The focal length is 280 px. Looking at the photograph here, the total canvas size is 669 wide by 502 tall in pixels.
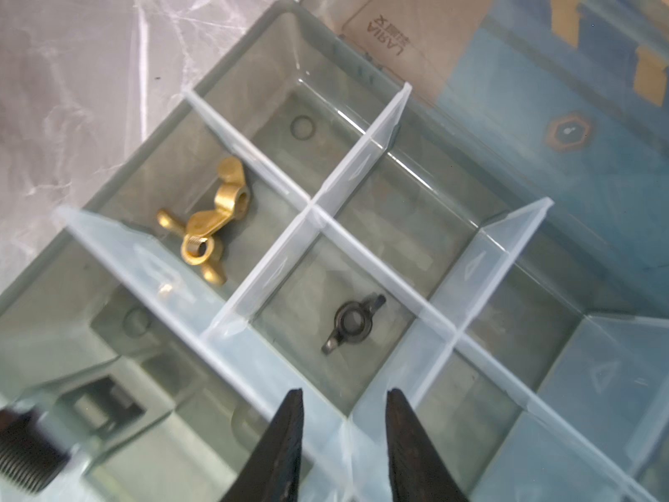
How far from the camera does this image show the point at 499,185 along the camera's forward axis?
12.6 cm

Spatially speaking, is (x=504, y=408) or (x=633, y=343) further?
(x=504, y=408)

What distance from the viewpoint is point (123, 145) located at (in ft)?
0.582

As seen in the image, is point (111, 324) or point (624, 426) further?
point (111, 324)

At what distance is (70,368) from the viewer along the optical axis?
0.454ft

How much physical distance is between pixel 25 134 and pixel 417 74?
0.248 m

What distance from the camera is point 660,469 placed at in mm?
145

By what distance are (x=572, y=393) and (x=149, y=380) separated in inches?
8.55

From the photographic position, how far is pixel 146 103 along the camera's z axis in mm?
180

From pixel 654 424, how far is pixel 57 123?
32.8 cm

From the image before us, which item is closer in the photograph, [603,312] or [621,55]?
[603,312]

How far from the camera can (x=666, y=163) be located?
168mm

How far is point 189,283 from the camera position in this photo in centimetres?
14.1

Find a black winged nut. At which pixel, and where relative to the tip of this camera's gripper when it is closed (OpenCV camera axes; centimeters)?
(352,320), offset (0.8, -1.2, 6.2)

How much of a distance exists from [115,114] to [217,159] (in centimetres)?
7.7

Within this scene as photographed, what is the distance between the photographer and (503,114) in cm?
17.3

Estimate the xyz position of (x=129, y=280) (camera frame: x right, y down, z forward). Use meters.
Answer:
(-0.074, 0.010, 0.105)

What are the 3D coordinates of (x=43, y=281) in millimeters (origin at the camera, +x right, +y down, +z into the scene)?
(-124, 12, 125)
